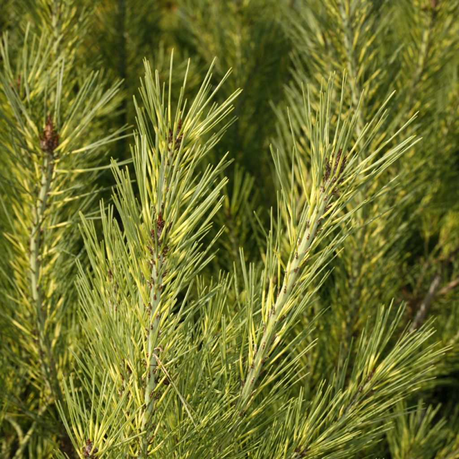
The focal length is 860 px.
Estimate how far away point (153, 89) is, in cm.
38.3
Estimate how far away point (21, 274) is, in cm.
51.5
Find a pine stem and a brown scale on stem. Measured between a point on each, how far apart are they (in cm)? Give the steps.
Pine stem: pixel (36, 279), depth: about 49.9 cm
Brown scale on stem: pixel (49, 136), depth: about 48.5 cm
Offset in the image plane: about 8.1 cm
Depth offset = 49.9 - 48.5 = 1.4 cm
Distance = sqrt(offset in the image plane^2 + depth offset^2) = sqrt(8.1^2 + 1.4^2) = 8.2 cm
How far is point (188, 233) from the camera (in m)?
0.391
